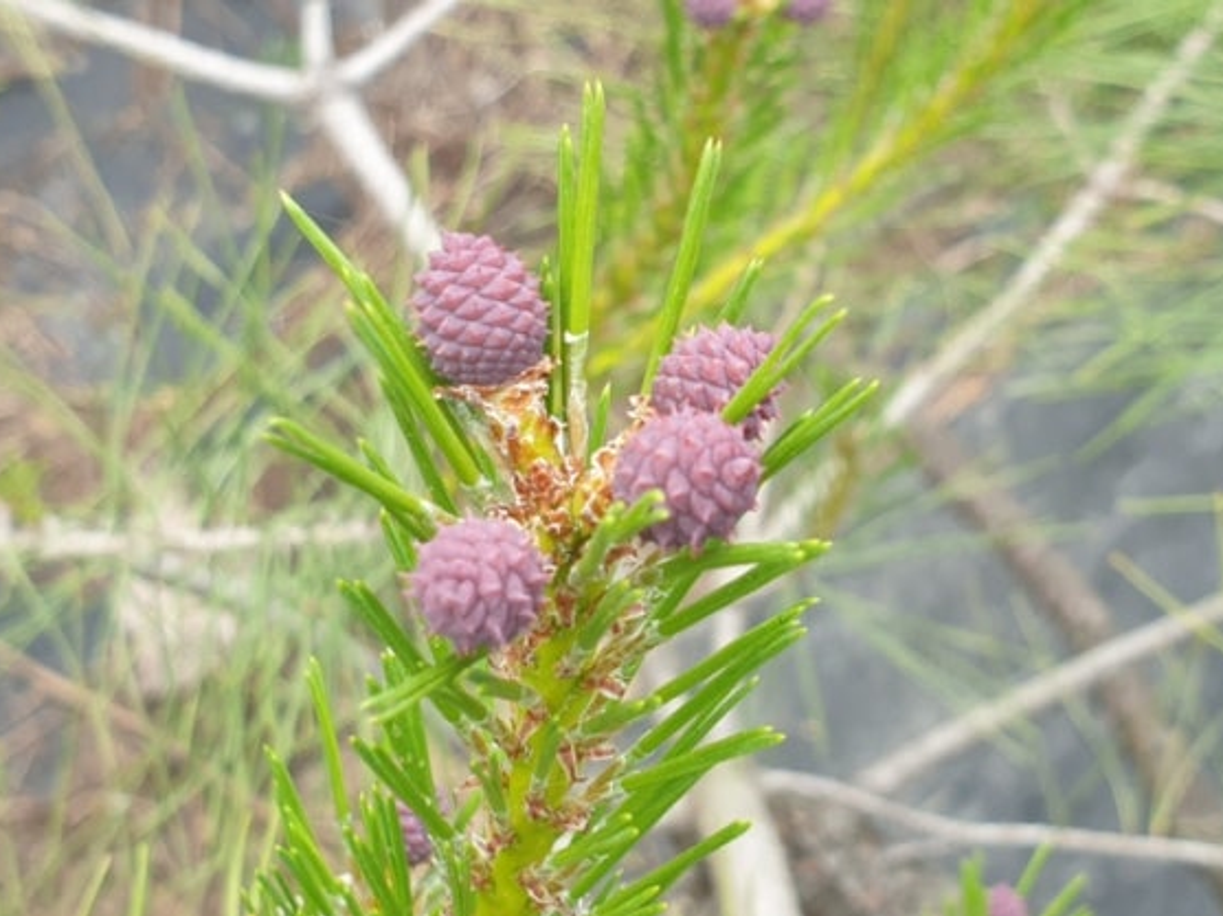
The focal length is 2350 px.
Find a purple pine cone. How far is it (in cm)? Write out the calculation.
Location: (479, 313)
Endpoints: (453, 233), (501, 383)
Size in the image = √((501 − 453)² + (383 − 233)²) = 157 px
Actual size ≈ 1.5 cm
Depth = focal length × actual size / size in the image = 2350 × 1.5 / 157 = 22.5 cm
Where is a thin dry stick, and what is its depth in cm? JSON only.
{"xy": [1066, 835], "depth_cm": 40.8}
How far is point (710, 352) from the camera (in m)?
0.214
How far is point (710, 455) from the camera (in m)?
0.206
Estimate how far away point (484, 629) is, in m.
0.206
